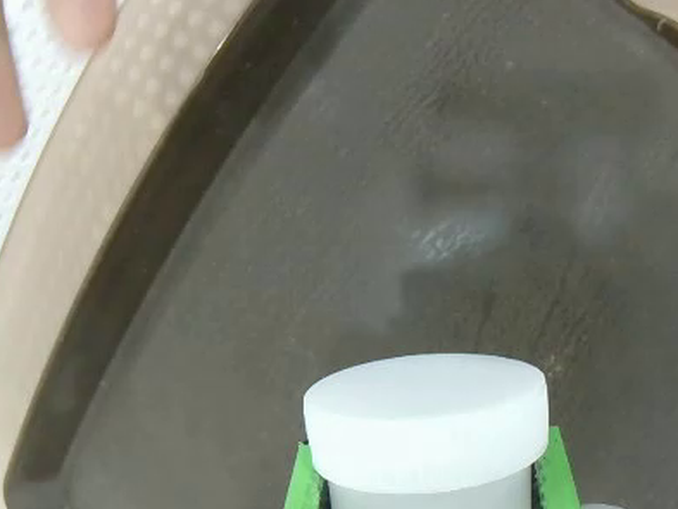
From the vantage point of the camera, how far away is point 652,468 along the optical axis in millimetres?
216

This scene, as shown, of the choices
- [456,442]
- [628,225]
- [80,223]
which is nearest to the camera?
[456,442]

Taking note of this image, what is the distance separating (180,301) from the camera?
281mm

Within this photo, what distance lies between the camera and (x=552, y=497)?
10.6cm

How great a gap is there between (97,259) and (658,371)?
23.6cm

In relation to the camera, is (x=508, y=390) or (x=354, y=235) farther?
(x=354, y=235)

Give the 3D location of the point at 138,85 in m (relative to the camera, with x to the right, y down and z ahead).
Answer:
(-0.097, -0.082, 0.286)

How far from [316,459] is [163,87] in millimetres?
214

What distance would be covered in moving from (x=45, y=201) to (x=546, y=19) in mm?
255

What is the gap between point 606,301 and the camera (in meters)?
0.221

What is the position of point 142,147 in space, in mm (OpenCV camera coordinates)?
(-94, -52, 285)

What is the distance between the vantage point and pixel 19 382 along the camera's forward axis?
1.047 ft

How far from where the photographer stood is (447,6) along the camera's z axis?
23.5cm

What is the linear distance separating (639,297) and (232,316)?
0.558 feet

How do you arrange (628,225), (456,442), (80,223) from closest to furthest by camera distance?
1. (456,442)
2. (628,225)
3. (80,223)

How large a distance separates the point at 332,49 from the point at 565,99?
0.096 meters

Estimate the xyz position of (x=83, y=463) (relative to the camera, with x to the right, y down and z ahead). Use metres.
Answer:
(-0.142, 0.108, 0.309)

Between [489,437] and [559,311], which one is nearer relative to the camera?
[489,437]

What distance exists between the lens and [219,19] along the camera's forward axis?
10.65 inches

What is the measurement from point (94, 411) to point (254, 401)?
3.85 inches

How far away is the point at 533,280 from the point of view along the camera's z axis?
9.07 inches

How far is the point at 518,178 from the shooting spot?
0.230 metres
